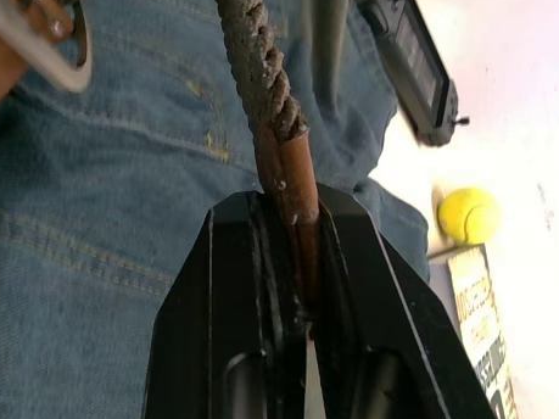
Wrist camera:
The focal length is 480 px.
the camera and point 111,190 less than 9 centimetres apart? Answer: Nope
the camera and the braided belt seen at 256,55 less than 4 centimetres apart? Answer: Nope
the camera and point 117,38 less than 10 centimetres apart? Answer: Nope
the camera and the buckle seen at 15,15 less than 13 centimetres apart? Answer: Yep
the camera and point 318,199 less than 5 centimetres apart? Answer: Nope
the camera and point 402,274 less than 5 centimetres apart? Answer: Nope
